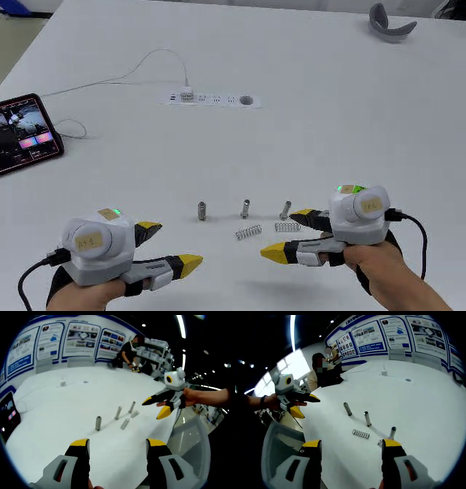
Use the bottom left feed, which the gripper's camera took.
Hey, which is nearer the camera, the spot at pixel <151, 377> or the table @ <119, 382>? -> table @ <119, 382>
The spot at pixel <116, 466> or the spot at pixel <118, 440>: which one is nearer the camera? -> spot at pixel <116, 466>
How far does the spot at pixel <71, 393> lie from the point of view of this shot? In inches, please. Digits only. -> 14.0
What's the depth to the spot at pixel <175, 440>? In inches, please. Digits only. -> 10.0
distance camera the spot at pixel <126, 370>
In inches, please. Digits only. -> 54.6
